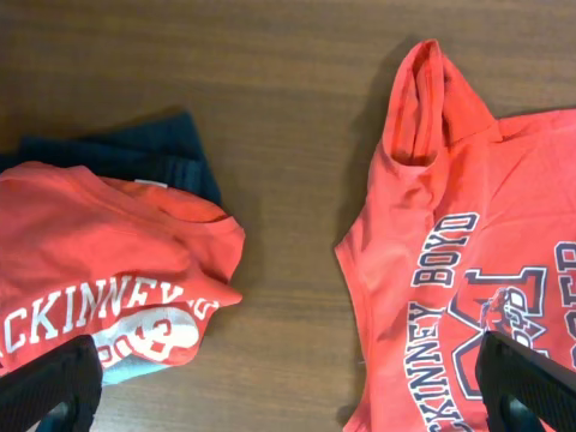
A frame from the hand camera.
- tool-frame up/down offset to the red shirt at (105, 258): down: 12.4 cm
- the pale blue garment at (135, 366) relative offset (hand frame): left: 15.8 cm, then down: 23.4 cm, then forward: 21.2 cm
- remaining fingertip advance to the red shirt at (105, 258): 24.0 cm
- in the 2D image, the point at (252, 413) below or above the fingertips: below
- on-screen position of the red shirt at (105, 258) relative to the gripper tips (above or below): above
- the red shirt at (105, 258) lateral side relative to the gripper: left
